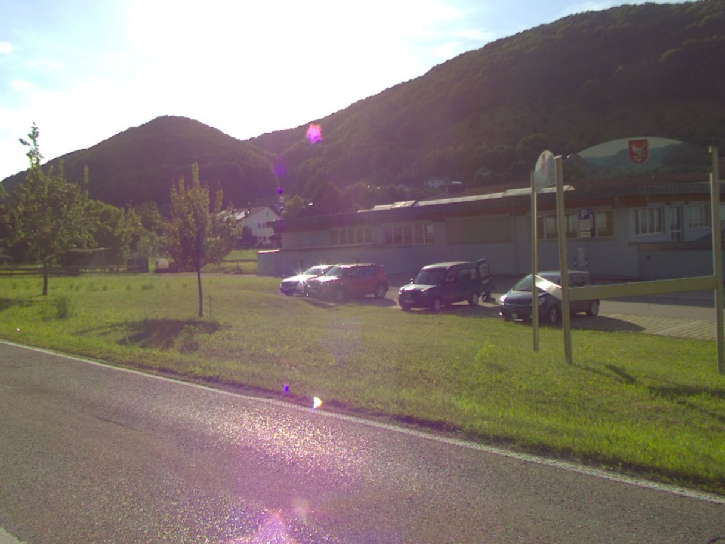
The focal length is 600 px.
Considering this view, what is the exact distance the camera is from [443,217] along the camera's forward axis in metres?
42.2

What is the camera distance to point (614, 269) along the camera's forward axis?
1361 inches

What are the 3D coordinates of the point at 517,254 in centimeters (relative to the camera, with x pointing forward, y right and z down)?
(3843, 931, -111)

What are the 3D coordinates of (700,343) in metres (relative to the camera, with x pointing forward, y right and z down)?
(16.08, 8.18, 1.67)

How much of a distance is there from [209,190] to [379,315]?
870 cm

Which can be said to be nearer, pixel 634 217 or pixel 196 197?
pixel 196 197

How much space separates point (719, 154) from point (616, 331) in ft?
29.7

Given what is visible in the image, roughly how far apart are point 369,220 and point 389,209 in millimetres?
6349

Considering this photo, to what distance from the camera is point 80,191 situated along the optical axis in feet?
75.0

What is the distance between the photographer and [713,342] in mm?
16222

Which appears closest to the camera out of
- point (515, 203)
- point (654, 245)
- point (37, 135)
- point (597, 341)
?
point (597, 341)

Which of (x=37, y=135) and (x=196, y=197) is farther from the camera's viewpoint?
(x=37, y=135)

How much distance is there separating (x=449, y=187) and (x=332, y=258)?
29.1 metres

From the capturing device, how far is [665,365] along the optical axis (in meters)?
11.3

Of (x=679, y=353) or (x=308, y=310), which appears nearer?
(x=679, y=353)

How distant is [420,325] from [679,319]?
8.49 m

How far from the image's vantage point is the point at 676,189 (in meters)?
35.4

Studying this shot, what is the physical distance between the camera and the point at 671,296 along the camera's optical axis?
28.0m

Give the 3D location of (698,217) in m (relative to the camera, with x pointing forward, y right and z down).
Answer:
(47.98, 24.50, -4.00)

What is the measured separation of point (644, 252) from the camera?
110 feet

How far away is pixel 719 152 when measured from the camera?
33.0 feet

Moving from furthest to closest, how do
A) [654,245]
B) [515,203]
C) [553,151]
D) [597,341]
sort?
[515,203] > [654,245] > [597,341] > [553,151]

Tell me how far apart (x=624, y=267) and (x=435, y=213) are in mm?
12040
